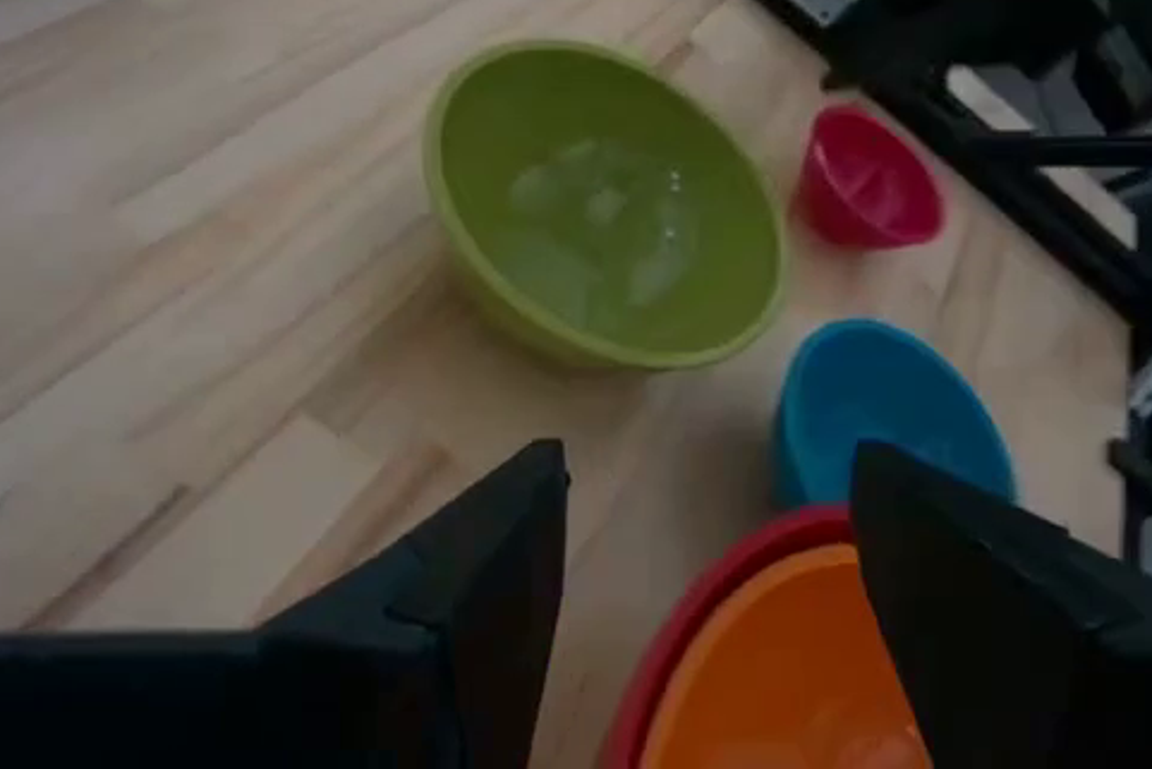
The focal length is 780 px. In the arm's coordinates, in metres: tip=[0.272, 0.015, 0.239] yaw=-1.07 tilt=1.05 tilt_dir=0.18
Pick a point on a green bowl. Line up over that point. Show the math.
Green bowl: pixel (597, 209)
Spot straight below the gripper: (363, 732)
Error right in the image ≈ 0.068 m
Error up in the image ≈ 0.275 m
Image right, in the arm's axes = (cos(yaw), sin(yaw)) = (cos(-1.07), sin(-1.07)) = (0.480, -0.877)
Image up, in the arm's axes = (-sin(yaw), cos(yaw)) = (0.877, 0.480)
Move = error right * image right + error up * image up = 0.068 * (0.480, -0.877) + 0.275 * (0.877, 0.480) = (0.274, 0.072) m
Goal = tip + move = (0.272, 0.015) + (0.274, 0.072) = (0.546, 0.087) m
Distance to move = sqrt(0.274^2 + 0.072^2) = 0.283 m
Lined up before the move (within 0.02 m)? 0.283 >= 0.02, so no
